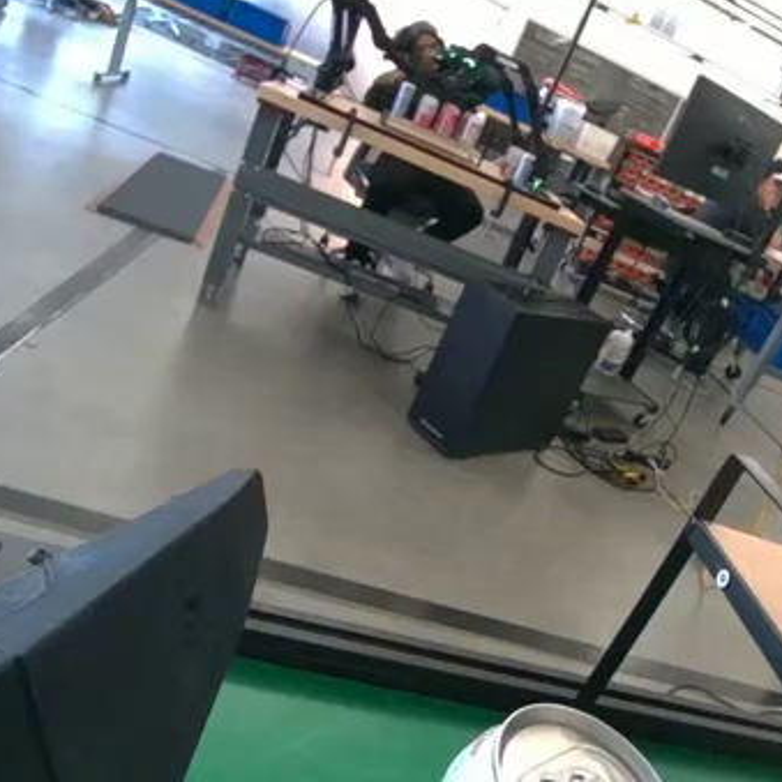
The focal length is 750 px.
**Question:** Left or right of the claw is the canned beverage at column 550, row 746? Use a full sentence.
**Answer:** To grasp the canned beverage at column 550, row 746, the jaws have to slide right.

**Question:** how far is the canned beverage at column 550, row 746 off the gripper line vertically in the hand cam
No need to be exact. Use a full sentence.
**Answer:** From the hand camera's perspective, the canned beverage at column 550, row 746 is offset from the gripper centerline by 24 centimeters down.

**Question:** how much further forward from the jaw tips to the canned beverage at column 550, row 746
No need to be exact. Use a full sentence.
**Answer:** Looking down the gripper's axis, the fingertips are behind the canned beverage at column 550, row 746 by 18 centimeters.

